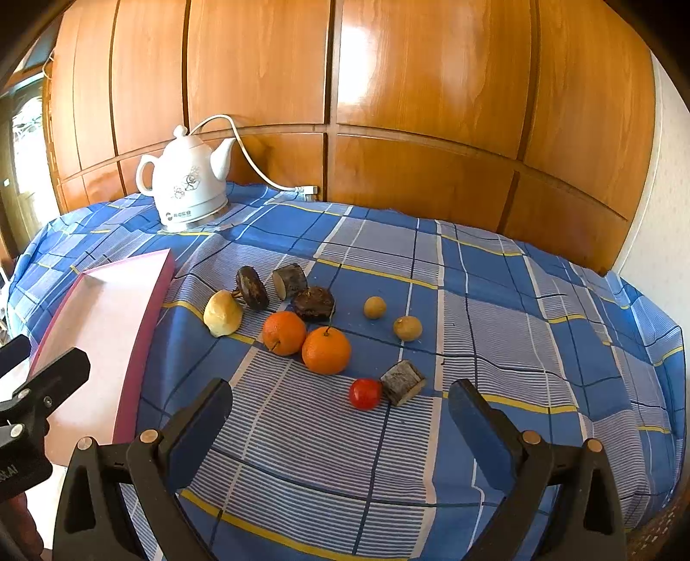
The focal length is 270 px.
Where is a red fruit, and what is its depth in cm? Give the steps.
Location: (365, 390)
Endpoints: (348, 394), (381, 394)
Size in the image = 381 - 348 = 33 px
Physical size ≈ 2.5 cm
Depth = focal length × physical size / size in the image = 270 × 2.5 / 33 = 20.5 cm
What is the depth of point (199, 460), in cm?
6.9
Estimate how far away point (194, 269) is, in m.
0.30
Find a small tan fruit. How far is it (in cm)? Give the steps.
Location: (408, 328)
Endpoints: (393, 328), (422, 328)
Size in the image = 422 - 393 = 29 px
Physical size ≈ 2.9 cm
Depth = focal length × physical size / size in the image = 270 × 2.9 / 29 = 27.0 cm
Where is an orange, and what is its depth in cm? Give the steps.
Location: (327, 349)
Endpoints: (302, 350), (350, 350)
Size in the image = 350 - 302 = 48 px
Physical size ≈ 4.1 cm
Depth = focal length × physical size / size in the image = 270 × 4.1 / 48 = 23.1 cm
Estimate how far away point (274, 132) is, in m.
0.48
